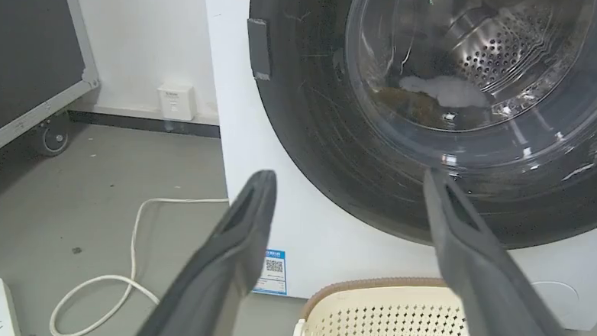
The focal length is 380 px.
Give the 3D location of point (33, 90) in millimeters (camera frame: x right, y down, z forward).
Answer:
(-635, -188, 975)

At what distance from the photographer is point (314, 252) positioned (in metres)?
0.593

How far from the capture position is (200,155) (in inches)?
44.71

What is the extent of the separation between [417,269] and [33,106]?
974 millimetres

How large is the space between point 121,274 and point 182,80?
0.580 metres

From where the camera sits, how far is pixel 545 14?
36.5cm

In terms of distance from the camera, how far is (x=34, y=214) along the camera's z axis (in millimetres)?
937

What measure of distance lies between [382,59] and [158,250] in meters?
0.626

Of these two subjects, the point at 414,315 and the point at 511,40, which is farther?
the point at 414,315

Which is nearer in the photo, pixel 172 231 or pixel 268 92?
pixel 268 92

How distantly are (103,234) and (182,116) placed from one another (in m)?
0.435

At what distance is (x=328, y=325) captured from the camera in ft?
1.808

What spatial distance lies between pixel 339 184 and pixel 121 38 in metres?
0.921

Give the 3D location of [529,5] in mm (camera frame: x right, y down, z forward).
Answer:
(248, -177, 366)

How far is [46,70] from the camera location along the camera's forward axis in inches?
39.40

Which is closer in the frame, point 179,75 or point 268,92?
point 268,92

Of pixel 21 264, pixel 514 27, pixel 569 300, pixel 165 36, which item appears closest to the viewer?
pixel 514 27

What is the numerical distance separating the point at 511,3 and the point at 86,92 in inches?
45.23

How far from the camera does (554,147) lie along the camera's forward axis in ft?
1.309

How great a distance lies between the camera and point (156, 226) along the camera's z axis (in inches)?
34.83

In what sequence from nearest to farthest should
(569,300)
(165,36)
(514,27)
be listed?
1. (514,27)
2. (569,300)
3. (165,36)

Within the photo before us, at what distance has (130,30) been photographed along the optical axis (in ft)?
3.539

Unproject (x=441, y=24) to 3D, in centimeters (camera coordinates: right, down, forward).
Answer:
(16.1, -16.4, 40.3)
